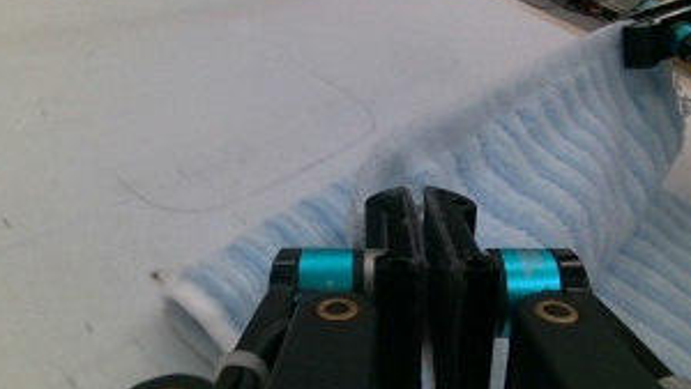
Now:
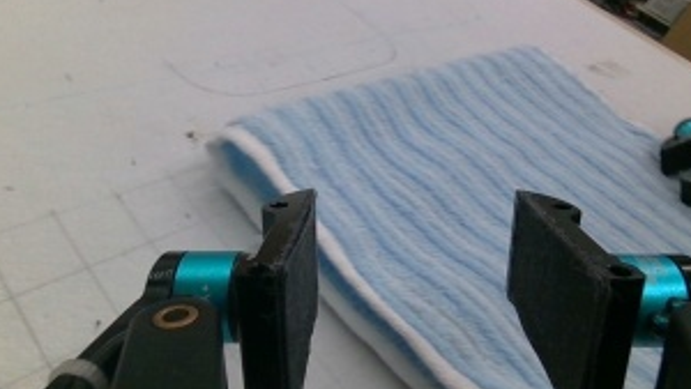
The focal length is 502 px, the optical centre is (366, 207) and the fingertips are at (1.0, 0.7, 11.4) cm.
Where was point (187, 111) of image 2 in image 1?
[150, 242]
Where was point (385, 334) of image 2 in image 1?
out of view
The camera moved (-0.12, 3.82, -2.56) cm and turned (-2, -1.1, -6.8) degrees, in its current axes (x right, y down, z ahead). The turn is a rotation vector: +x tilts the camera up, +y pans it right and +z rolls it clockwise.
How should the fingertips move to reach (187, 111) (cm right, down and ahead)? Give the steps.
In image 1: (150, 242)
Lens distortion: small
Corrected for the turn = (150, 242) rotated by (2, 1.1, 6.8) degrees = (160, 199)
Disparity in y = 199 − 111 = 88 px
Pixels from centre = 199 − 207 = -8 px
Depth = (focal length × move down − pixels from centre × move ahead) ÷ disparity = (502 × 3.82 − (-8) × (-2.56)) ÷ 88 = (1917.64 − 20.48) ÷ 88 = 1897.16 ÷ 88 = 21.6 cm
Right of the camera = (x − centre x) × depth ÷ focal length = (187 − 366) × 21.6 ÷ 502 = -7.7 cm
Down from the camera = (y − centre y) × depth ÷ focal length = (111 − 207) × 21.6 ÷ 502 = -4.1 cm
Offset = (right, down, depth) − fingertips = (-7.7, -4.1, 21.6) − (1.0, 0.7, 11.4) = (-8.7, -4.8, 10.2) cm
Between the fingers? no
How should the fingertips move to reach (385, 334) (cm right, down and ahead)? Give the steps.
In image 1: out of view, so can't triangulate
Depth by eye ≈ 15.8 cm
Right of the camera = (x − centre x) × depth ÷ focal length = (385 − 366) × 15.8 ÷ 502 = 0.6 cm
Down from the camera = (y − centre y) × depth ÷ focal length = (334 − 207) × 15.8 ÷ 502 = 4.0 cm
Offset = (right, down, depth) − fingertips = (0.6, 4.0, 15.8) − (1.0, 0.7, 11.4) = (-0.4, 3.3, 4.4) cm
Between the fingers? no
